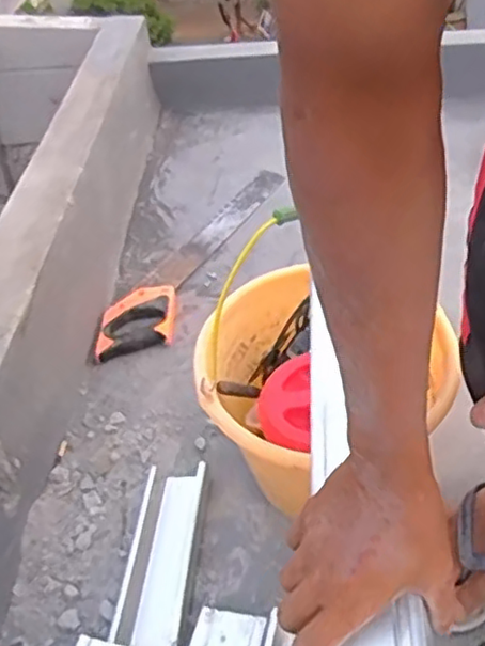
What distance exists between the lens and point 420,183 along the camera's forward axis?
36.2 cm

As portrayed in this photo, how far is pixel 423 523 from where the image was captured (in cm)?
45.4

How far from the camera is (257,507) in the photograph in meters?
0.92

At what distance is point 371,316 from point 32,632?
2.133 ft

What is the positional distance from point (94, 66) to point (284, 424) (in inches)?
40.71

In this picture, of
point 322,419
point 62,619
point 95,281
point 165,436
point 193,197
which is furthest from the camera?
point 193,197

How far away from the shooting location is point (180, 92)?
67.11 inches

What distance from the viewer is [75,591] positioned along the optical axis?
862 millimetres

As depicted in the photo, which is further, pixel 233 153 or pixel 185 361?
pixel 233 153

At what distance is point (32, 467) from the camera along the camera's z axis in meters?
0.97

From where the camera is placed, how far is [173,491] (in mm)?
925

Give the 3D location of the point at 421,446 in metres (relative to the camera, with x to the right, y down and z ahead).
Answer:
(0.116, 0.079, 0.443)

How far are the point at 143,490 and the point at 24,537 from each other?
15.0 centimetres

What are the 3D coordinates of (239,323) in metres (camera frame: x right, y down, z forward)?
(-0.002, -0.003, 0.892)

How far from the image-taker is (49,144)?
48.64 inches

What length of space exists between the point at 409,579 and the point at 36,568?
570 millimetres

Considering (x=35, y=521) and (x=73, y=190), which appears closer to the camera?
(x=35, y=521)

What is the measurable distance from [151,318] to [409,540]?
0.77 m

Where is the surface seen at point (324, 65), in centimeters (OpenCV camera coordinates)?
(3.6, -11.4, 29.1)

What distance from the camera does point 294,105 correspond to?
0.32m

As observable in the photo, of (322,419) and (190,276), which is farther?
(190,276)

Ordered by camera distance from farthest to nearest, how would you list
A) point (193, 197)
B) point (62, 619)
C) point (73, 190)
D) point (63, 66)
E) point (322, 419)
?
point (63, 66) → point (193, 197) → point (73, 190) → point (62, 619) → point (322, 419)

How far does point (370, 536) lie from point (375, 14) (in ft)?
1.08
